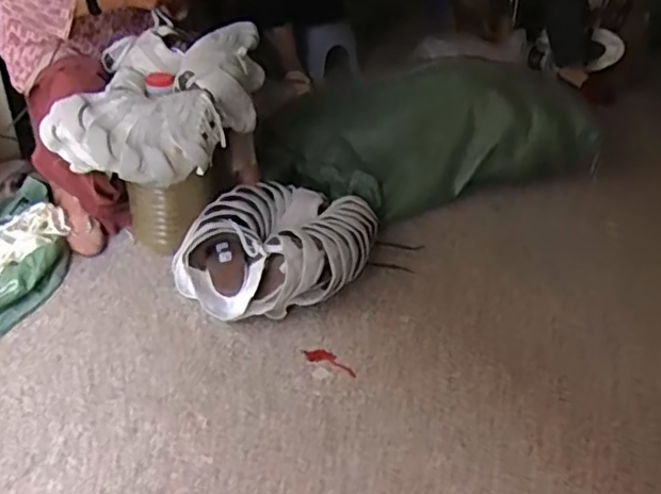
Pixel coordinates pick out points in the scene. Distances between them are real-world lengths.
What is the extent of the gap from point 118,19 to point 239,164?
0.437 m

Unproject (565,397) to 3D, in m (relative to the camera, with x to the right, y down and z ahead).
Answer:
(0.448, 0.288, 1.259)

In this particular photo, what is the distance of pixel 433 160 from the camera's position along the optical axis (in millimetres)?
1721

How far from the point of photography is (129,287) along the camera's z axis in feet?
4.829

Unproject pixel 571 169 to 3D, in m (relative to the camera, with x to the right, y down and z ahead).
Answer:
(0.700, -0.224, 1.915)

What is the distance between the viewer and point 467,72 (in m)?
1.741

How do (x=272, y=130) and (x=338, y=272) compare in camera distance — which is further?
(x=272, y=130)

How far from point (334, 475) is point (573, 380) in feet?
1.725

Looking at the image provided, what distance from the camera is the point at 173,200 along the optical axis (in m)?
1.509

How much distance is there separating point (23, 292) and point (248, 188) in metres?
0.539

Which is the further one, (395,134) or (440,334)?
(395,134)

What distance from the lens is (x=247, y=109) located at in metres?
1.460

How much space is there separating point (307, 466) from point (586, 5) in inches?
79.83

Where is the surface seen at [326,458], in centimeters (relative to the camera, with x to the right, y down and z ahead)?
(-0.6, 36.1, 112.6)

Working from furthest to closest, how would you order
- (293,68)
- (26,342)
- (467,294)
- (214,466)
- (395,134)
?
(293,68) > (395,134) > (467,294) > (26,342) > (214,466)

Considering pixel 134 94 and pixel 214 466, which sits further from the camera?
pixel 134 94

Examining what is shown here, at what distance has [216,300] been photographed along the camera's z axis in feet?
4.506

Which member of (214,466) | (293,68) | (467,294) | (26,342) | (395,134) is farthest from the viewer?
(293,68)

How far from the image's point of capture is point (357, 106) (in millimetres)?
1932

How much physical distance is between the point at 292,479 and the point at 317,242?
496 mm

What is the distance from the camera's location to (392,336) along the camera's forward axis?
1.372 m

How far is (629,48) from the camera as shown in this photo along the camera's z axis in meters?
2.409

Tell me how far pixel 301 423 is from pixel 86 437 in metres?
0.373
